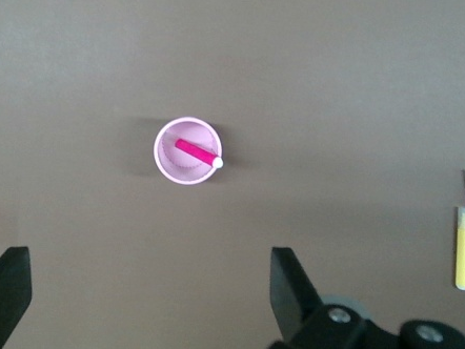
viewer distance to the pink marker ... 22 inches.
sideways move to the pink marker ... Right by 2 inches.
